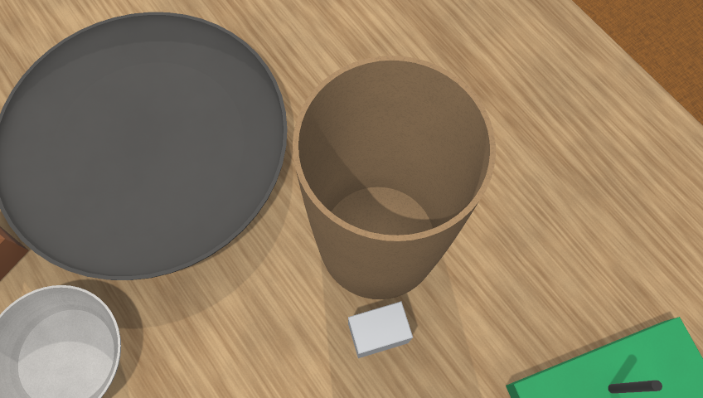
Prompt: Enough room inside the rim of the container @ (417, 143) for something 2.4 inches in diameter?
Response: yep

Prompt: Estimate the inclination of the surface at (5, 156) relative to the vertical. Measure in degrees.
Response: 50

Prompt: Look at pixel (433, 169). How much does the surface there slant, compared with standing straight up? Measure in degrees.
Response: 2

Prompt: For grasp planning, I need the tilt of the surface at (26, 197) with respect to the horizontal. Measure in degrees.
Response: 23

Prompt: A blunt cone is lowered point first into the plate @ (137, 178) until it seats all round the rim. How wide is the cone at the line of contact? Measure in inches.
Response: 8.1

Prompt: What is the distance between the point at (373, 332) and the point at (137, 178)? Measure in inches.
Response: 8.2

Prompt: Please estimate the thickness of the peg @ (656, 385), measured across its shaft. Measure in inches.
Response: 0.2

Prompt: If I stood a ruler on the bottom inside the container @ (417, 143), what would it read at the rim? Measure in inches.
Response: 6.4

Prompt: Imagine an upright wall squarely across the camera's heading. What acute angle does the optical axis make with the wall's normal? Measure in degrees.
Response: 71

